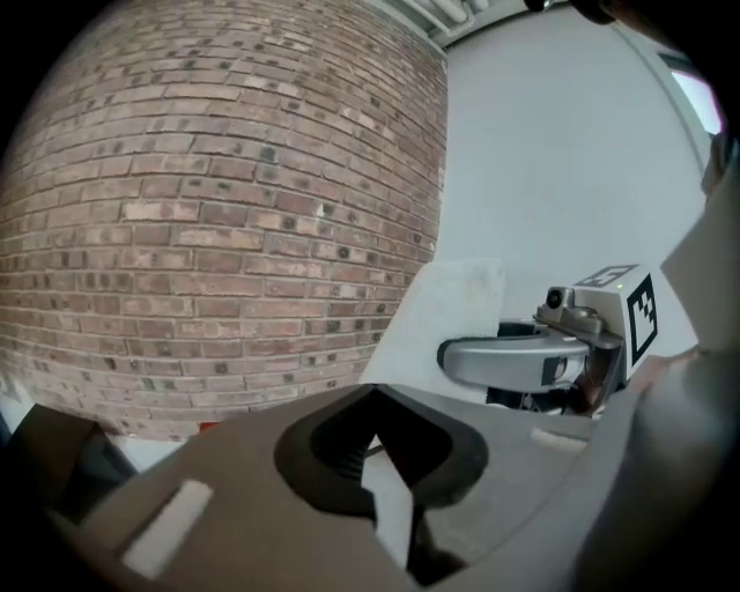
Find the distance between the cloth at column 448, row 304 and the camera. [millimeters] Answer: 116 mm
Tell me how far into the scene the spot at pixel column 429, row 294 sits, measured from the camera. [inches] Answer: 4.8 in
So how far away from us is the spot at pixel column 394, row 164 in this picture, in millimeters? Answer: 549 mm
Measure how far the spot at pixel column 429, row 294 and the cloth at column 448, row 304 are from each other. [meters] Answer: 0.015 m
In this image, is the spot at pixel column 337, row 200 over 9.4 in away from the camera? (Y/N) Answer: Y
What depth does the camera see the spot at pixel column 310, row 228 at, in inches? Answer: 18.0 in
